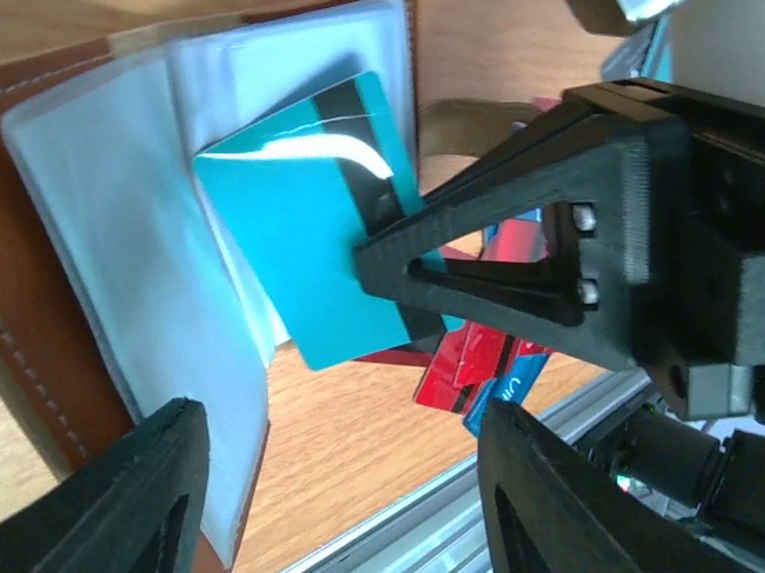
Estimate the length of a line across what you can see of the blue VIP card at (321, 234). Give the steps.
True size ≈ 5.2 cm
Edge pixels: (250, 262), (418, 197)
Apparent size = √((418 - 250)² + (262 - 197)²) = 180 px
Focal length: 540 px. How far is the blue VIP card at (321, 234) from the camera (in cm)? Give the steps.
Distance from the camera = focal length × true size / apparent size = 540 × 5.2 / 180 = 15.6 cm
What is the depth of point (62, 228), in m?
0.11
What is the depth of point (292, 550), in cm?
21.5
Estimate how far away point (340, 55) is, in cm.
14.7
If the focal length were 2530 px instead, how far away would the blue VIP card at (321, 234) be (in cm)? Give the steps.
Distance from the camera = focal length × true size / apparent size = 2530 × 5.2 / 180 = 73.1 cm
